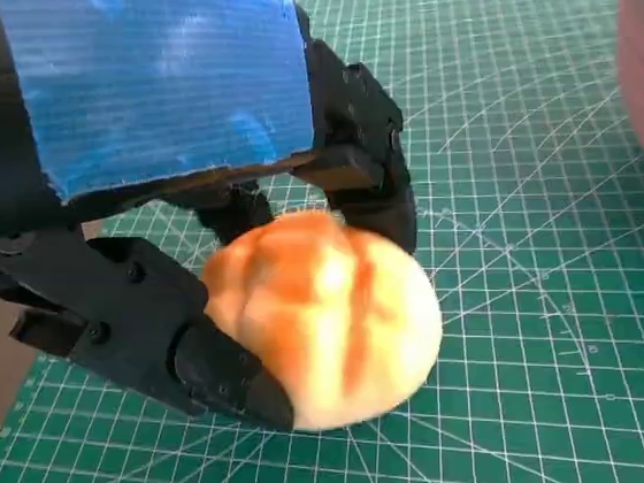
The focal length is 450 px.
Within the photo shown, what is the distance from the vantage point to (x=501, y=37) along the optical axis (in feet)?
0.911

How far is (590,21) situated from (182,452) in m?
0.316

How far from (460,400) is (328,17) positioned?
0.282 metres

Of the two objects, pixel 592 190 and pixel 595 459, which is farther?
pixel 592 190

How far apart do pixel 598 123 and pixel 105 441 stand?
254mm

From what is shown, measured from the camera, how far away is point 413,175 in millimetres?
217

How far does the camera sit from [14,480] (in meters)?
0.155

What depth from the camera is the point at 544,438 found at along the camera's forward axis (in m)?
0.140

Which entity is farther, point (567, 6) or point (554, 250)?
point (567, 6)

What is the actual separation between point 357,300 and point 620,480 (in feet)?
0.304

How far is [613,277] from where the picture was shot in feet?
0.554

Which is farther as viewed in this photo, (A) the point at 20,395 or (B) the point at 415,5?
(B) the point at 415,5

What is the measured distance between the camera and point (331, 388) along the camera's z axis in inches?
4.57

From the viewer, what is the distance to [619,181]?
196 mm

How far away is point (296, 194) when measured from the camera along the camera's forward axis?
0.220m

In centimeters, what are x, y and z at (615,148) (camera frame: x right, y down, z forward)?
(13.3, -4.2, 20.7)

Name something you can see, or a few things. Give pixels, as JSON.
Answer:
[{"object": "round golden bread roll", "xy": [324, 319]}]

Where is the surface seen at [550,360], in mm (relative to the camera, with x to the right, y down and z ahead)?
(77, 40, 154)
